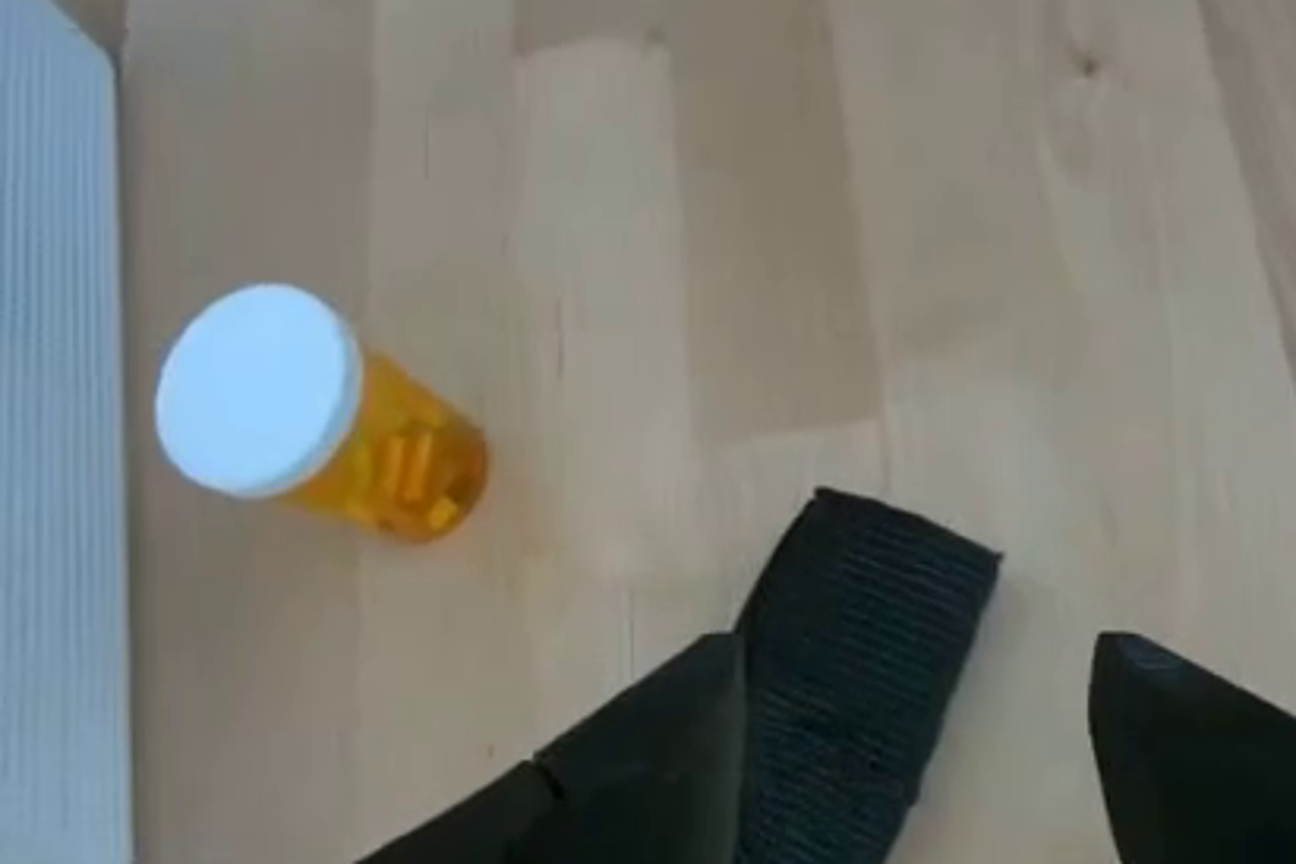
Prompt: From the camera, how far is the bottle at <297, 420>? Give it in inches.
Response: 8.1 in

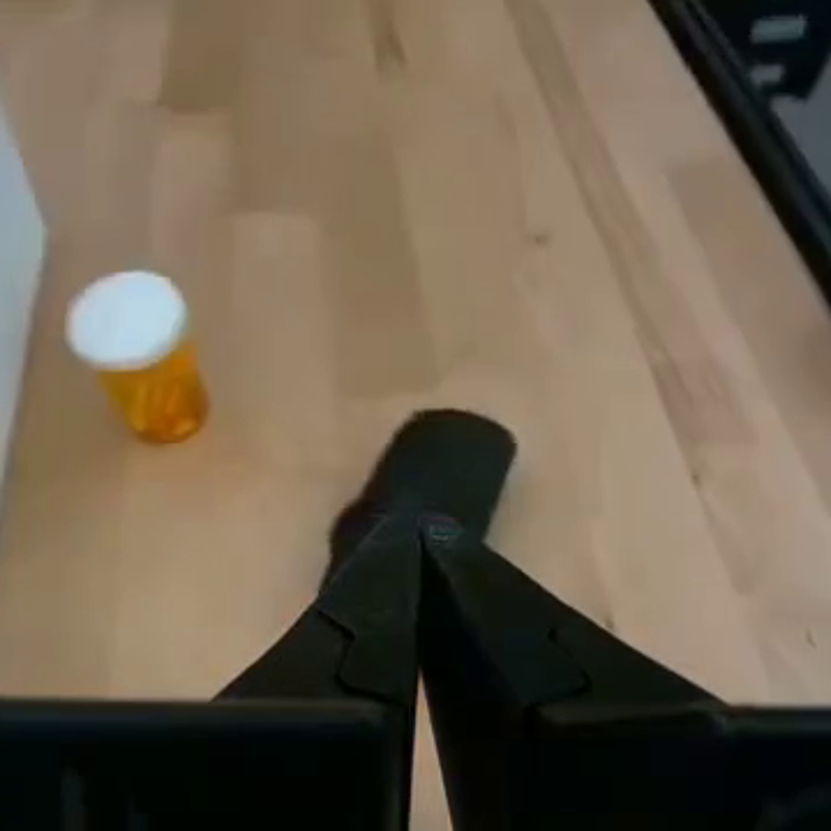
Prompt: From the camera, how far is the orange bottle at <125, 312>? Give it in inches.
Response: 11.3 in

